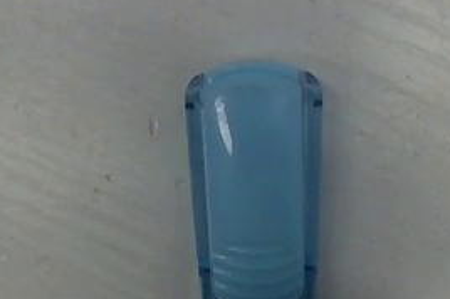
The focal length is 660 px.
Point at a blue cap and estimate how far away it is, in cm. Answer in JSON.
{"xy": [252, 113], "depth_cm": 12.4}
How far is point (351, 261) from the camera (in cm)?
14.6
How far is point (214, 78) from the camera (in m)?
0.126
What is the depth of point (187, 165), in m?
0.141
